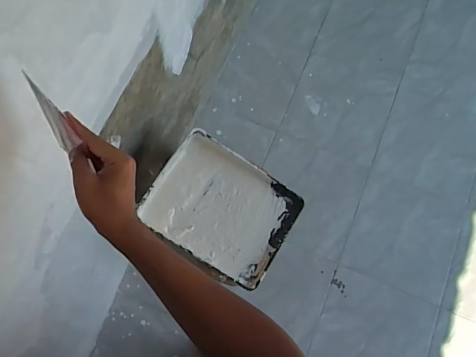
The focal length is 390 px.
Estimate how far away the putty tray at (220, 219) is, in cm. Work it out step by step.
Opposite edges: (160, 171), (277, 252)
Real span ≈ 36.8 cm
Apparent span = sqrt((277 - 160)^2 + (252 - 171)^2) = 142 px
Distance from the camera = focal length * real span / apparent span = 390 * 36.8 / 142 = 101.1 cm
